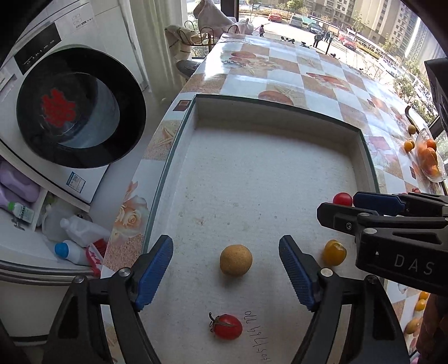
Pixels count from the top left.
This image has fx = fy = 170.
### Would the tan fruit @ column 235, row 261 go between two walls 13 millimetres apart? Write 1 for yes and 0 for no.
0

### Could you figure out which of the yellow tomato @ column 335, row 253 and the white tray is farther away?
the white tray

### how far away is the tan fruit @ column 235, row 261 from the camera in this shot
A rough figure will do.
about 115 millimetres

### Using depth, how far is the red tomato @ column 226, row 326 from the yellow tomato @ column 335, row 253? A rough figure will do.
about 105 millimetres

